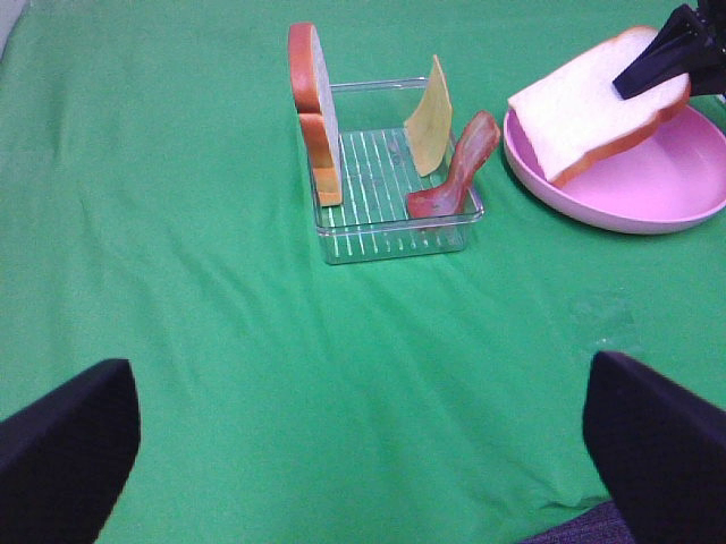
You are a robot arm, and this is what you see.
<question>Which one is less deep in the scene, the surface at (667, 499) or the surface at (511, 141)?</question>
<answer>the surface at (667, 499)</answer>
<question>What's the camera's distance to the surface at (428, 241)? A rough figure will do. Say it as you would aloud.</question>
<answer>forty-seven centimetres</answer>
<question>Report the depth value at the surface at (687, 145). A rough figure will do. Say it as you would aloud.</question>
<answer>fifty-five centimetres</answer>
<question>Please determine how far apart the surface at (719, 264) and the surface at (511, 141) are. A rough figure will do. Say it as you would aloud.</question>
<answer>twenty-one centimetres</answer>
